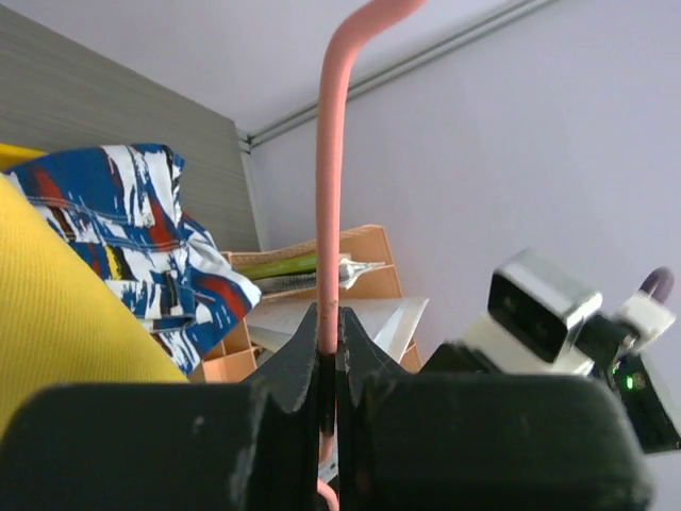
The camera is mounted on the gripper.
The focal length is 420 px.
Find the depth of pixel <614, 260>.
around 71.7 centimetres
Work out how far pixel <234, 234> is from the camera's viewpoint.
around 86.3 centimetres
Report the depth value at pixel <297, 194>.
around 101.2 centimetres
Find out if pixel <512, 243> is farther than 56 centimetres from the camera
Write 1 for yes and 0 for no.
1
